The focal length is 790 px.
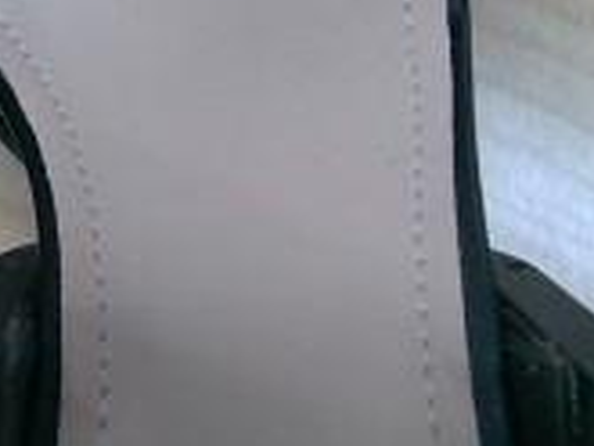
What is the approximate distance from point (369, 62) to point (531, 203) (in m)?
0.07

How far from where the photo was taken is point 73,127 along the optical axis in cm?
8.1

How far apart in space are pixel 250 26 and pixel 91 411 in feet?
0.14

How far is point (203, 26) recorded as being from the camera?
3.29 inches

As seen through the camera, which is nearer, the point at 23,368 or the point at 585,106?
the point at 23,368

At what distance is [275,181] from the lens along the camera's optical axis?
82 millimetres

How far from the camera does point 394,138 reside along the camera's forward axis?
0.278ft

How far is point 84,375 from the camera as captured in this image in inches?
2.99

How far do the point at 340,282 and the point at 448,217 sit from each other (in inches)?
0.53

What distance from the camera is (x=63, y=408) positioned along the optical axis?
0.07 m

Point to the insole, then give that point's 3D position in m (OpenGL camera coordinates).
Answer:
[250, 131], at (-0.005, 0.010, -0.083)

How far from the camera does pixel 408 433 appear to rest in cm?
7.8

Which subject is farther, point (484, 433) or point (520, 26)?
point (520, 26)

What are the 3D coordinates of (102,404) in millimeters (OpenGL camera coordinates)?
(-19, -18, -75)

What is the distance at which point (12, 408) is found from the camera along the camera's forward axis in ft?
0.23

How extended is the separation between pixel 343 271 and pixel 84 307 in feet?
0.09

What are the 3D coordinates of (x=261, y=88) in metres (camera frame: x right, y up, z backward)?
(-0.004, 0.014, -0.084)
